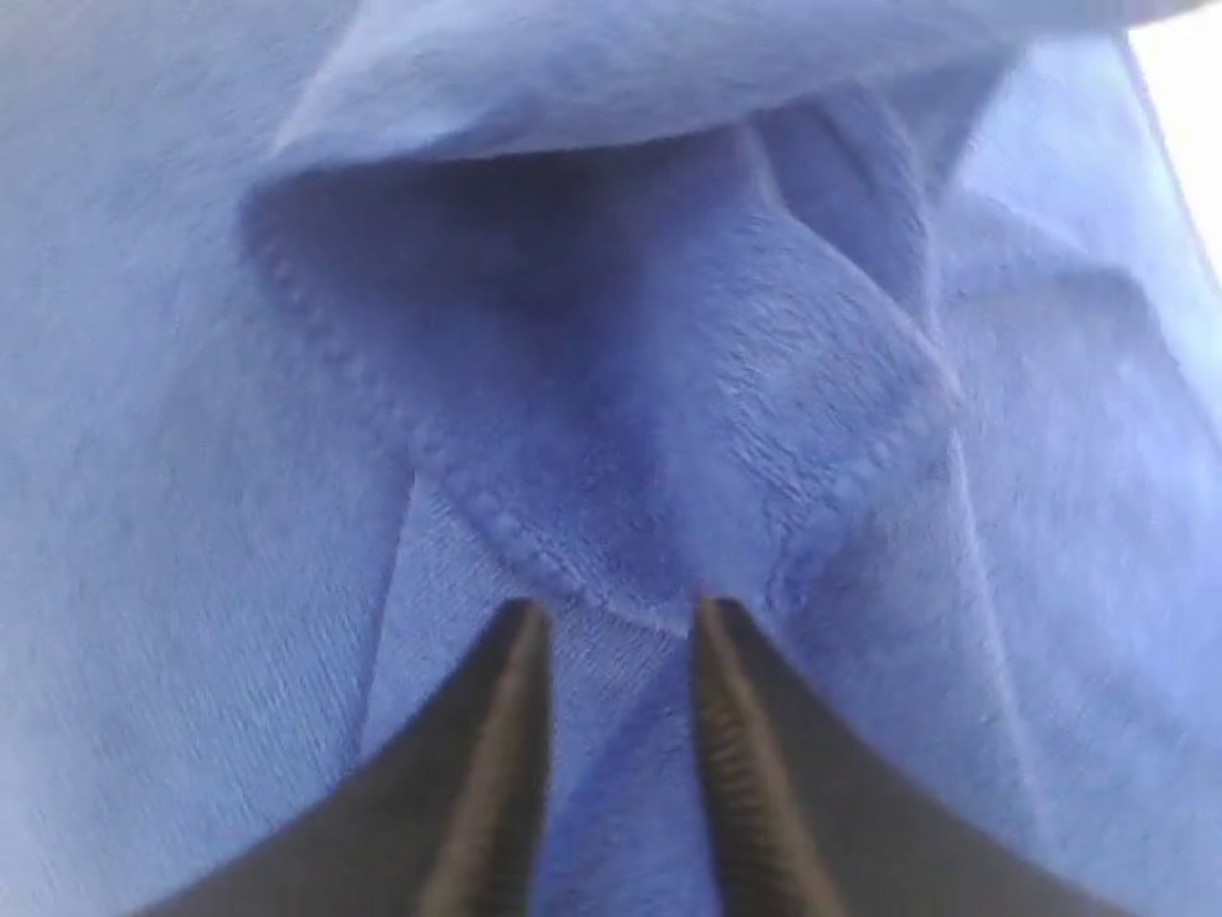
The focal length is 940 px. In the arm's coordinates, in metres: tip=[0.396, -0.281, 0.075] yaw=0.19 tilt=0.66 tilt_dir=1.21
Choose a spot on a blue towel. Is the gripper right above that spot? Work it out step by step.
Blue towel: at (426, 405)
Where the gripper would land: (521, 649)
Offset right in the picture ≈ -0.020 m
Offset up in the picture ≈ 0.038 m
Picture right, in the arm's axes = (cos(yaw), sin(yaw)) = (cos(0.19), sin(0.19)) = (0.982, 0.189)
Picture up, in the arm's axes = (-sin(yaw), cos(yaw)) = (-0.189, 0.982)
Move = offset right * picture right + offset up * picture up = -0.020 * (0.982, 0.189) + 0.038 * (-0.189, 0.982) = (-0.027, 0.034) m
Goal = tip + move = (0.396, -0.281) + (-0.027, 0.034) = (0.369, -0.247) m
Length of the move = sqrt((-0.027)^2 + 0.034^2) = 0.043 m
Lined up (within 0.02 m)? 0.043 >= 0.02, so no
